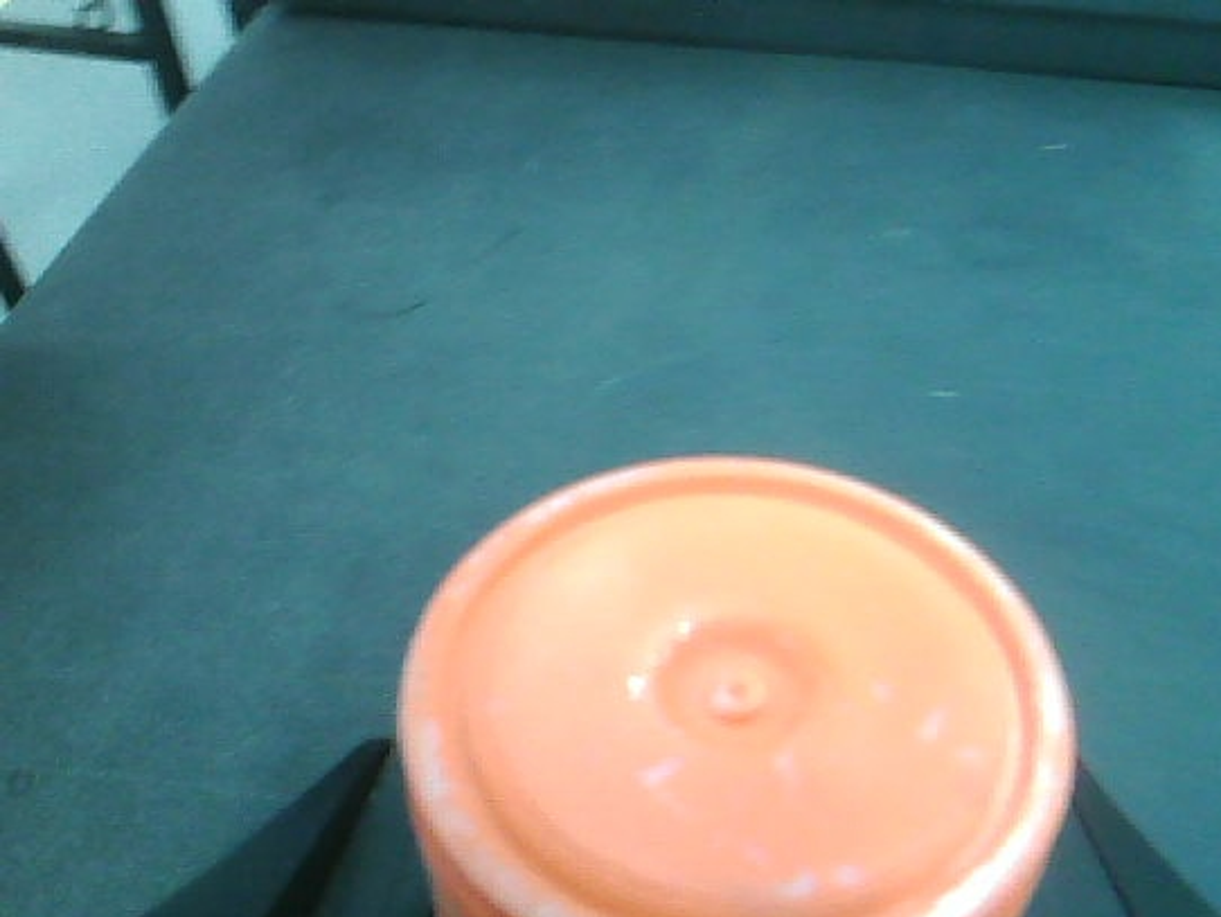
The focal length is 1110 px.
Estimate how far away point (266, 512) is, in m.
0.435
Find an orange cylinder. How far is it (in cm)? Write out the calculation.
Pixel: (737, 744)
Edge pixels: (406, 769), (1071, 769)
Size in pixels = 1071 − 406 = 665 px
Physical size ≈ 4.7 cm
Depth = focal length × physical size ÷ size in pixels = 1110 × 4.7 ÷ 665 = 7.8 cm
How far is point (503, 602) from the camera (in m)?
0.088
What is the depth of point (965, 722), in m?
0.082
